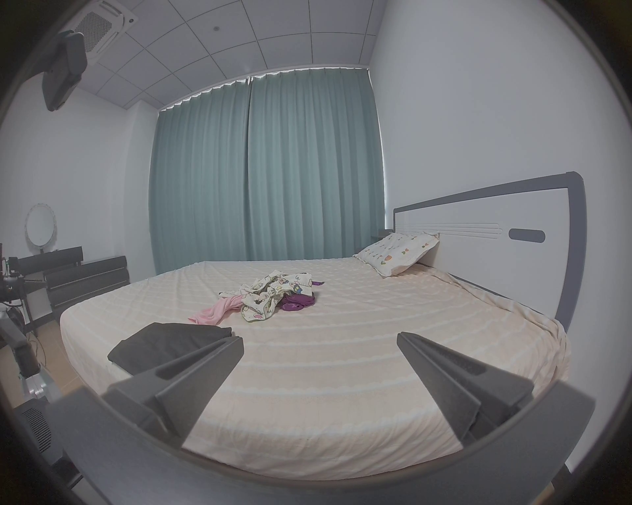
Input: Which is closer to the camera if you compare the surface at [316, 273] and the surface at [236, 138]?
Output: The surface at [316, 273].
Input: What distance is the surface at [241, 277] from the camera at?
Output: Roughly 103.8 centimeters.
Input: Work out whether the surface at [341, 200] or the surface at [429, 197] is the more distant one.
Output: The surface at [341, 200].
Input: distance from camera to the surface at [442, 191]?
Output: Roughly 82.1 centimeters.
